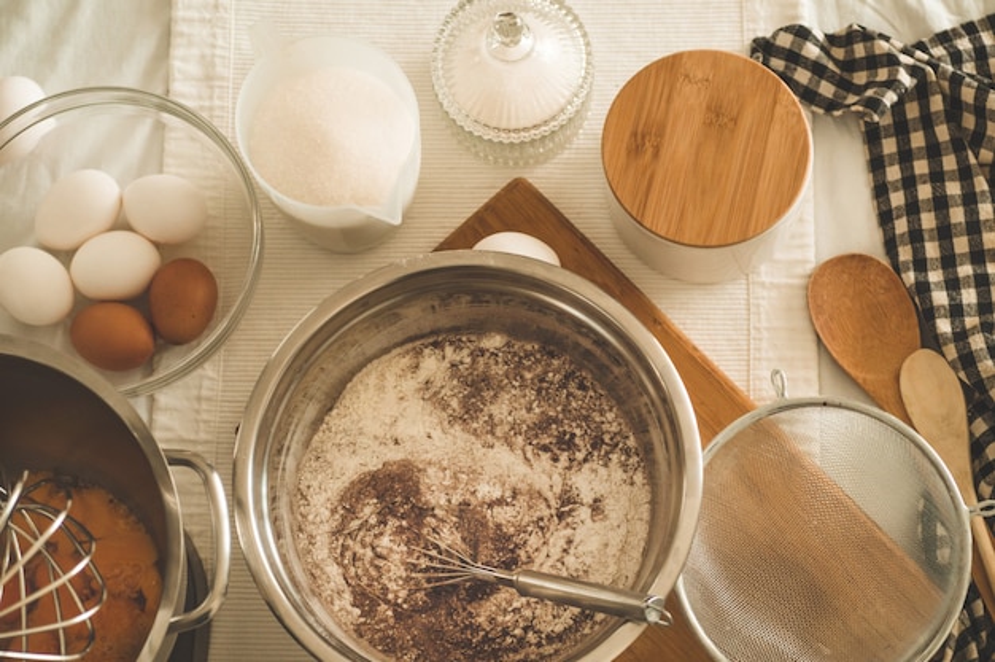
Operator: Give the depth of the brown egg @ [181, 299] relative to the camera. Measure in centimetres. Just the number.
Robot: 88.3
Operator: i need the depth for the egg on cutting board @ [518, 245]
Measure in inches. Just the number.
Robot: 34.6
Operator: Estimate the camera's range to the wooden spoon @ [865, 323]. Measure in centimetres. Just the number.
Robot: 93.2
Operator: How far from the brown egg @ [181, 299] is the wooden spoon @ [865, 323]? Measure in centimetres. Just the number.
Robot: 44.8
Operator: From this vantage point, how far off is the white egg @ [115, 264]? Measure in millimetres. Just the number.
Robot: 874
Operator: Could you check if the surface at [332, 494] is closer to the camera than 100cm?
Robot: yes
